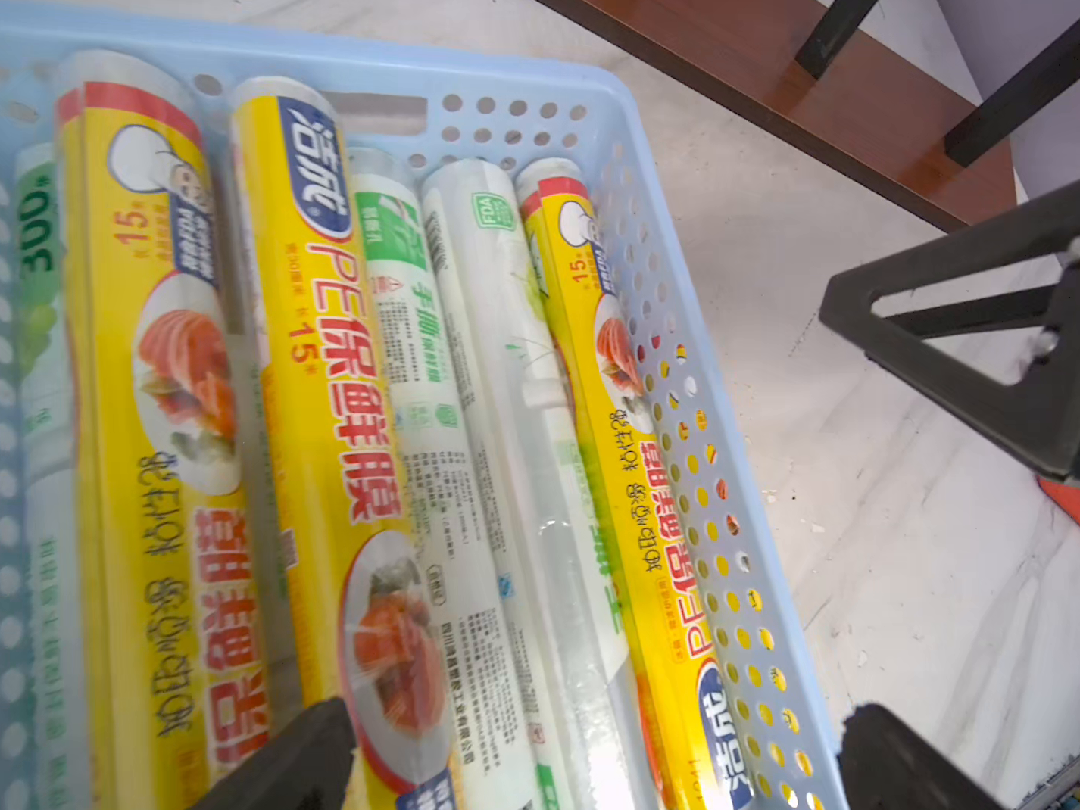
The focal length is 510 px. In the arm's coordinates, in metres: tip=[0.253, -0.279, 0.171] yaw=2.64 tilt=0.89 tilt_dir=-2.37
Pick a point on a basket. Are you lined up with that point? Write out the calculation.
Basket: at (436, 104)
Going straight down, the gripper lands at: (506, 692)
Gap right in the image ≈ -0.051 m
Gap up in the image ≈ 0.223 m
Image right, in the arm's axes = (cos(yaw), sin(yaw)) = (cos(2.64), sin(2.64)) = (-0.877, 0.481)
Image up, in the arm's axes = (-sin(yaw), cos(yaw)) = (-0.481, -0.877)
Move = gap right × image right + gap up × image up = -0.051 × (-0.877, 0.481) + 0.223 × (-0.481, -0.877) = (-0.063, -0.220) m
Goal = tip + move = (0.253, -0.279) + (-0.063, -0.220) = (0.190, -0.499) m
Length of the move = √((-0.063)² + (-0.220)²) = 0.229 m
Lined up (within 0.02 m)? 0.229 ≥ 0.02, so no
